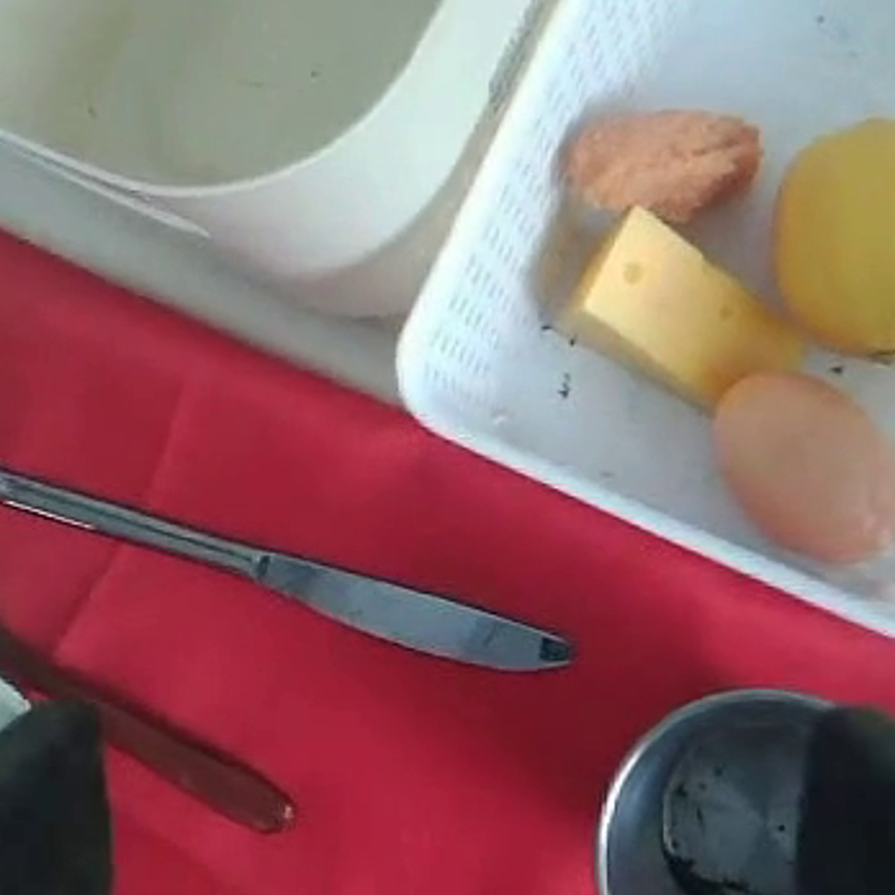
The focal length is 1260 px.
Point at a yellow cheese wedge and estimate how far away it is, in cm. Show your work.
Pixel: (651, 302)
Endpoints: (654, 379), (719, 271)
Size in pixels = √((719 - 654)² + (379 - 271)²) = 126 px
Physical size ≈ 3.5 cm
Depth = focal length × physical size / size in pixels = 1260 × 3.5 / 126 = 35.0 cm
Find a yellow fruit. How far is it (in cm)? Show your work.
Pixel: (885, 212)
Endpoints: (887, 119), (887, 358)
Size in pixels = 358 - 119 = 239 px
Physical size ≈ 6.2 cm
Depth = focal length × physical size / size in pixels = 1260 × 6.2 / 239 = 32.7 cm
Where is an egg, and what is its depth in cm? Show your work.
Pixel: (806, 461)
Endpoints: (731, 390), (887, 546)
Size in pixels = √((887 - 731)² + (546 - 390)²) = 221 px
Physical size ≈ 5.9 cm
Depth = focal length × physical size / size in pixels = 1260 × 5.9 / 221 = 33.6 cm
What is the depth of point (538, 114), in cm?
32.2
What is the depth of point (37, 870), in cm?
10.0
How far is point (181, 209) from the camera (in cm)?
28.2
